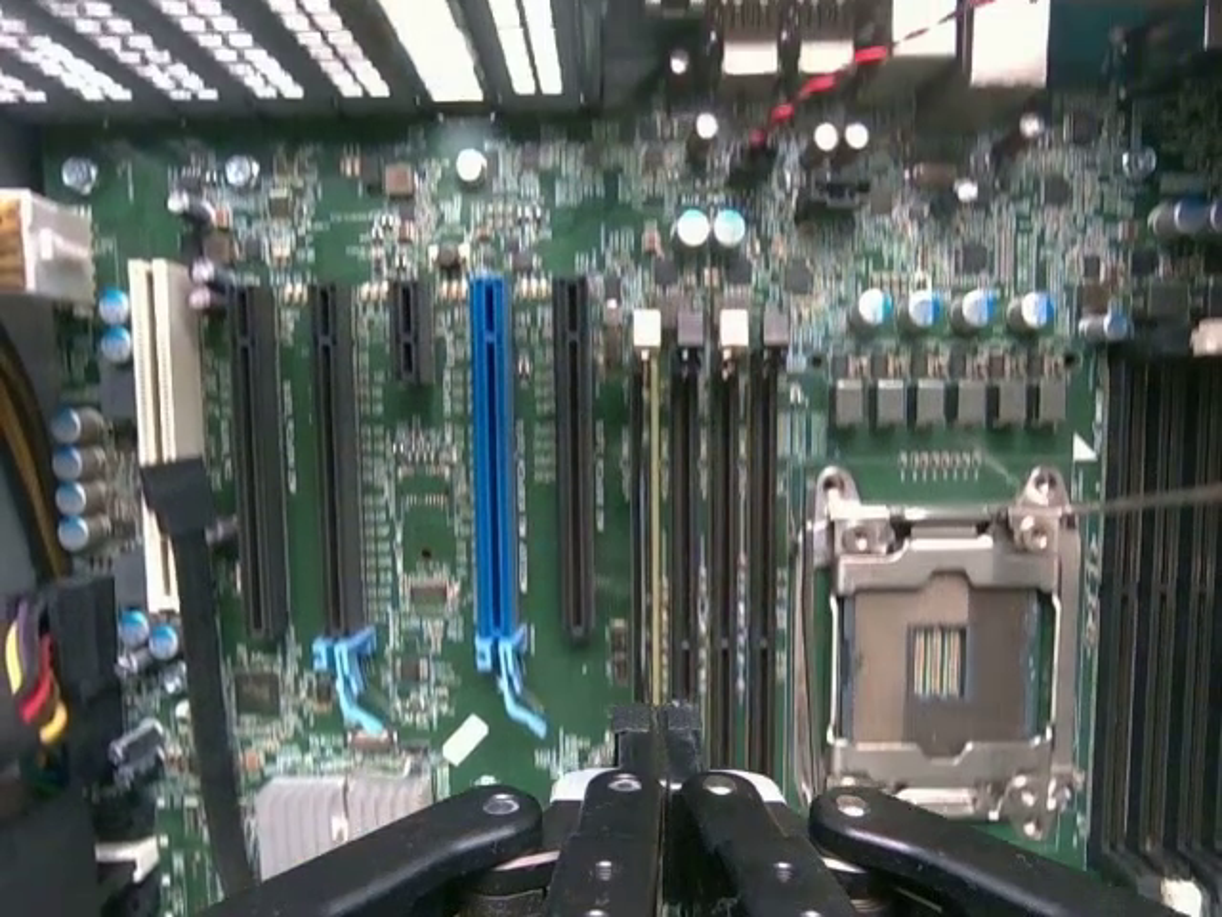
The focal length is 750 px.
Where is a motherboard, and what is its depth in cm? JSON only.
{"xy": [583, 419], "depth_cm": 19.2}
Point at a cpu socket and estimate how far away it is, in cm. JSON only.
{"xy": [951, 600], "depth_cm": 19.7}
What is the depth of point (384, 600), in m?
0.201
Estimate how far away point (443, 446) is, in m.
0.197
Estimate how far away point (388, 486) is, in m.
0.198
